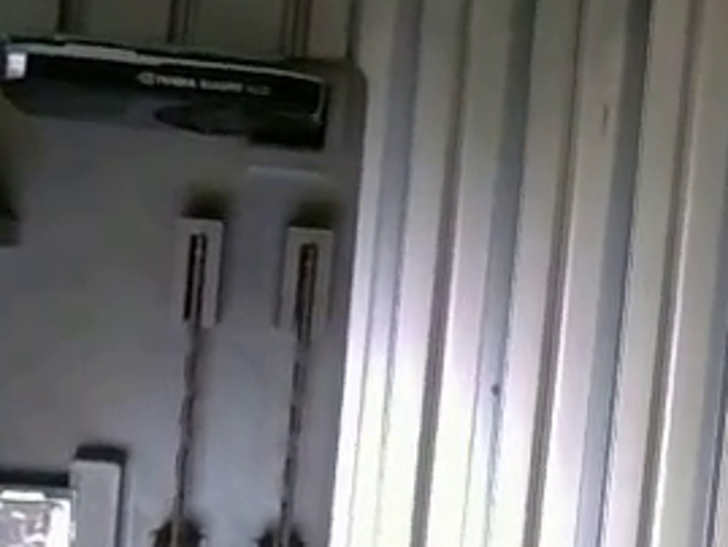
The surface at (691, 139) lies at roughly 15 inches from the camera.
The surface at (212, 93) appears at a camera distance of 11 inches.
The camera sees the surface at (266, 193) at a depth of 14 inches.
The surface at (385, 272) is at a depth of 15 inches.
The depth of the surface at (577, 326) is 15 inches.
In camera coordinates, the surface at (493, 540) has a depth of 15 inches.
